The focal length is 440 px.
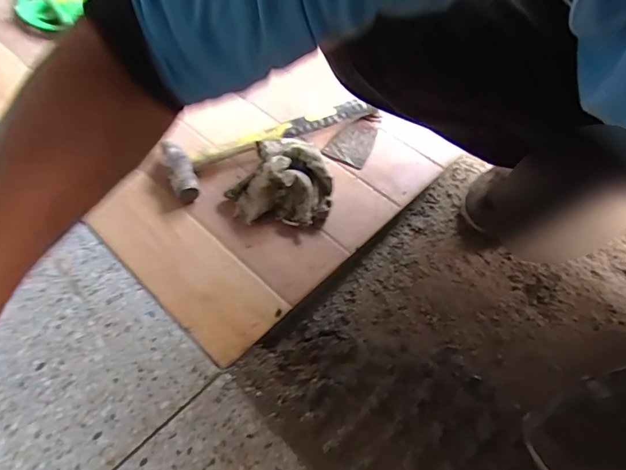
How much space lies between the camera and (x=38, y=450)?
38.5 cm

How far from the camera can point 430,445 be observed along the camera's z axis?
0.423 m

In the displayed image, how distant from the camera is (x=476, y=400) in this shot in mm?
454

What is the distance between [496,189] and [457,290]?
0.148 m

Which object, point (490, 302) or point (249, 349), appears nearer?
point (249, 349)

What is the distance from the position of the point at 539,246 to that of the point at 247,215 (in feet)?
1.256

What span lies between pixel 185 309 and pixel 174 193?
6.14 inches

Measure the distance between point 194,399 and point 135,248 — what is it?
193 mm

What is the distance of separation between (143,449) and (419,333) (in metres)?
0.309

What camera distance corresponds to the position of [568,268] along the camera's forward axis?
1.897 feet

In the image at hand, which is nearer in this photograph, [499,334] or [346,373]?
[346,373]

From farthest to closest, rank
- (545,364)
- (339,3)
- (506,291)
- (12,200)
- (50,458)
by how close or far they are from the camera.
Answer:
(506,291) → (545,364) → (50,458) → (12,200) → (339,3)

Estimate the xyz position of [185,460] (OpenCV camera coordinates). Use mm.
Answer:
(-114, 200, 390)

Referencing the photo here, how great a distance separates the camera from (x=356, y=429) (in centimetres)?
42.6

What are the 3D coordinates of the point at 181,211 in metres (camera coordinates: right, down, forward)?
(-0.164, -0.030, 0.548)

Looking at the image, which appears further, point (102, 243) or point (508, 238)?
point (508, 238)

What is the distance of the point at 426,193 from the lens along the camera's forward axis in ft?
2.075

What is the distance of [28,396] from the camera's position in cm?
41.1

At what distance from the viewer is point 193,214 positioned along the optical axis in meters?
0.551

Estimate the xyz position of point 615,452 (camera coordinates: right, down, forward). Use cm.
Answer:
(26.7, 19.2, 40.4)

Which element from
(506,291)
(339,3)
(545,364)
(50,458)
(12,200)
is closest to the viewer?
(339,3)

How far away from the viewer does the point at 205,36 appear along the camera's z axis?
25.3 centimetres

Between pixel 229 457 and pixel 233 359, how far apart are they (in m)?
0.091
